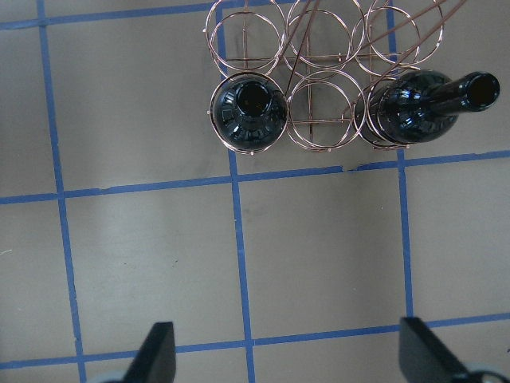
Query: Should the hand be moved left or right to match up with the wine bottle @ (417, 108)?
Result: Hmm, right.
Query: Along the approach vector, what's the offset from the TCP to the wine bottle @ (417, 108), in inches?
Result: 7.7 in in the pointing direction.
